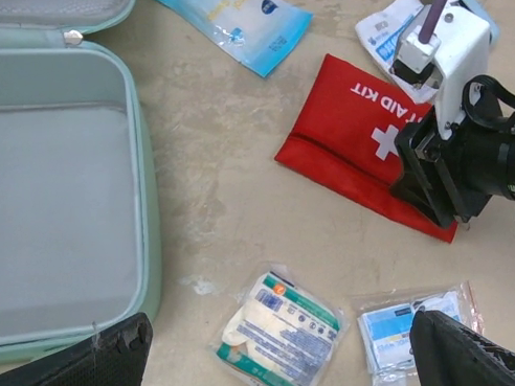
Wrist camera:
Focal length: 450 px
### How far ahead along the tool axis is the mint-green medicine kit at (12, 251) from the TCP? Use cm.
16.0 cm

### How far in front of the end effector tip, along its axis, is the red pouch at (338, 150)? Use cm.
26.7 cm

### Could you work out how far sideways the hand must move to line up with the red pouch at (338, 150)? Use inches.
right: 1.2 in

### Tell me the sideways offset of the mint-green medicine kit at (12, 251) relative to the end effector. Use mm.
left: 238 mm

